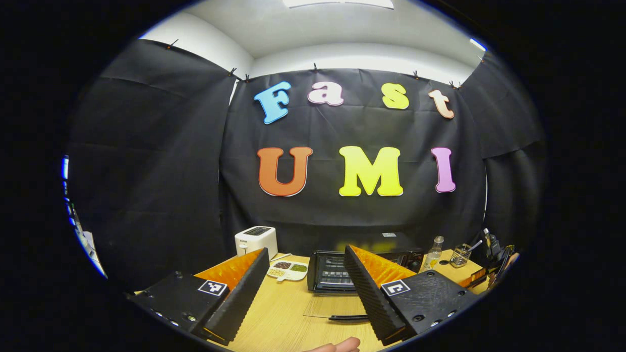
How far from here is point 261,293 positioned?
37.0 centimetres

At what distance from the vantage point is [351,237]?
2.468ft

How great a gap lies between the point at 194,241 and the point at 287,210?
1.871 ft

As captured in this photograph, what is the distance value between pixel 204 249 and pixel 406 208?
1.141 meters

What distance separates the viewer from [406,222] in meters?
0.714

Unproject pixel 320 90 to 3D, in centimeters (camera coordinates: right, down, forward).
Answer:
(5.3, -64.3, 92.3)

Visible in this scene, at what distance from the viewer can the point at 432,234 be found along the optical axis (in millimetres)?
662

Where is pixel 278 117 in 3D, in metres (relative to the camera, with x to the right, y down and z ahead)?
(-0.213, -0.415, 0.924)

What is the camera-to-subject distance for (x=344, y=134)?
0.868m

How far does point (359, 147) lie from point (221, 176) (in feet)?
2.728

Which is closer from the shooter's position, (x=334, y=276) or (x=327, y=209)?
(x=334, y=276)

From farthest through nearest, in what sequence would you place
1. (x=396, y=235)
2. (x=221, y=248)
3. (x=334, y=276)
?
(x=221, y=248), (x=396, y=235), (x=334, y=276)

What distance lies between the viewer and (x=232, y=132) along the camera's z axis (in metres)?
0.904

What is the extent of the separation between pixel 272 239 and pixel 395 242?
20.31 inches

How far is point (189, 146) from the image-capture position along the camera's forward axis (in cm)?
65.5

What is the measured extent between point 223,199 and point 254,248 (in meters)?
0.488

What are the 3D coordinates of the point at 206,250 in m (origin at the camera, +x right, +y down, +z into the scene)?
(-0.603, 0.478, 0.675)

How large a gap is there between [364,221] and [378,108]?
2.513ft

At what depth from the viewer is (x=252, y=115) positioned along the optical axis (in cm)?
94.0

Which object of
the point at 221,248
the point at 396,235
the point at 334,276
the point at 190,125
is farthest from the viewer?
the point at 221,248

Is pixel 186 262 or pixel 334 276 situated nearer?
pixel 334 276

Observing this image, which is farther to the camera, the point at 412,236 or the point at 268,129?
the point at 268,129

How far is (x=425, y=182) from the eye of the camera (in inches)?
28.41
